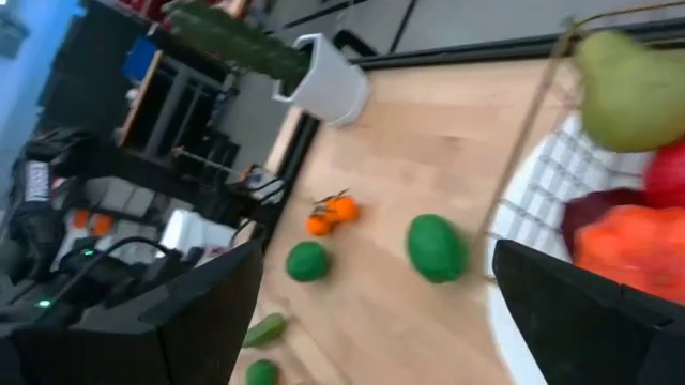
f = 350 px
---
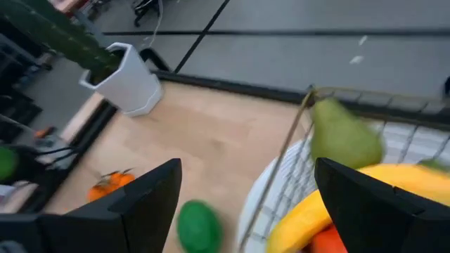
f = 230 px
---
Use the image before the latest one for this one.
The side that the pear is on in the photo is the right.
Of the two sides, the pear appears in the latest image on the right.
